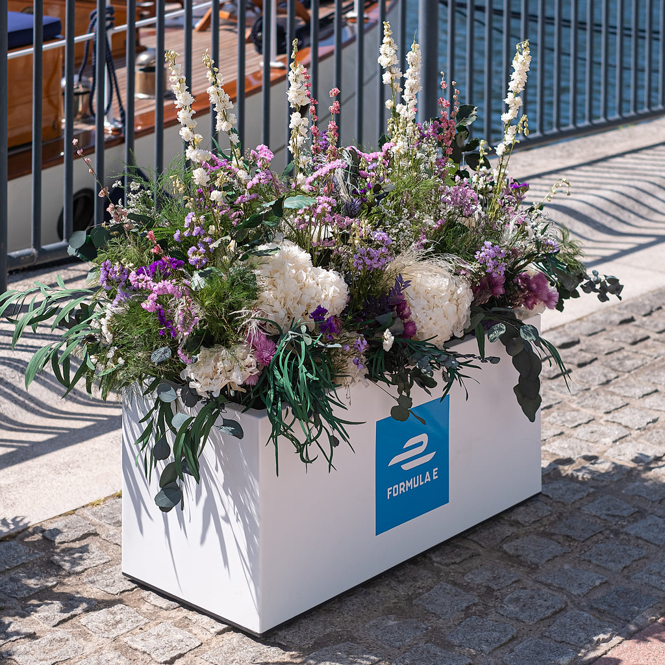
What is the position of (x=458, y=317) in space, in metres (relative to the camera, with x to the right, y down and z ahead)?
(0.36, -0.04, 5.41)

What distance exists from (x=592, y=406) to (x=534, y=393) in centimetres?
208

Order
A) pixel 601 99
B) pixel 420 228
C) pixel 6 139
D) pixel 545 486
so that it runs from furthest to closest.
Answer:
pixel 601 99 > pixel 6 139 > pixel 545 486 > pixel 420 228

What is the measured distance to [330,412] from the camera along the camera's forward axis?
470cm

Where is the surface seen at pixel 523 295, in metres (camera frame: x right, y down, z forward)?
(0.60, -0.12, 5.95)

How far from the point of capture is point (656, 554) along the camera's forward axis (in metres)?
5.85

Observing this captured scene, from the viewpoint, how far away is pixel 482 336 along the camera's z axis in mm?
5590

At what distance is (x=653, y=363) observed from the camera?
8.74 m

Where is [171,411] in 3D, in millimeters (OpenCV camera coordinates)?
(-421, 206, 4930)

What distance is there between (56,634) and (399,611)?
0.96m

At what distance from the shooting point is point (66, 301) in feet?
28.3

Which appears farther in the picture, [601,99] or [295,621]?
[601,99]

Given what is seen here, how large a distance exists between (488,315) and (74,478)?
1.68m

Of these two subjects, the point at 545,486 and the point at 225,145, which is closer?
the point at 545,486

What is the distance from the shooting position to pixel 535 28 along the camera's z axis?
28.2m

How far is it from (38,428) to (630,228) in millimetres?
6139

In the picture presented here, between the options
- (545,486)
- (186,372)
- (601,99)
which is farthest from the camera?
(601,99)

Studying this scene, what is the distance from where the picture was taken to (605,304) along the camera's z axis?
1010 centimetres

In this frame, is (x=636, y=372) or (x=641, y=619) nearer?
(x=641, y=619)

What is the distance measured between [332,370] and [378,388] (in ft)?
1.26

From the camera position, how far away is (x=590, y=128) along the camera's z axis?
45.6 ft

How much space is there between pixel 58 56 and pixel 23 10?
4.58 ft

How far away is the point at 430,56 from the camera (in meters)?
10.6
